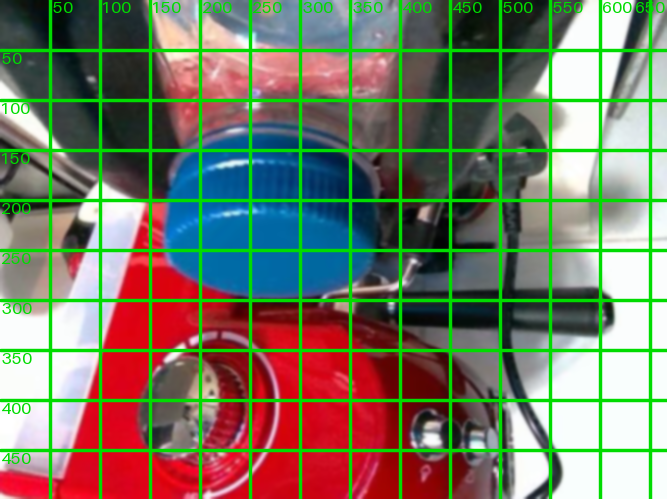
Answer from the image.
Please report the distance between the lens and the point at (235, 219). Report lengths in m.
0.065 m
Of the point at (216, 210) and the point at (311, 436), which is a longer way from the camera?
The point at (311, 436)
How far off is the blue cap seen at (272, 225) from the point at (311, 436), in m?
0.146 m
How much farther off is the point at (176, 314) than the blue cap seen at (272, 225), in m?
0.178 m
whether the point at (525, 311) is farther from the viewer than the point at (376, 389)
Yes
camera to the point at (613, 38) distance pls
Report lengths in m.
0.283 m
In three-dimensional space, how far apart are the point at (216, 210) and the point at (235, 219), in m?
0.003 m
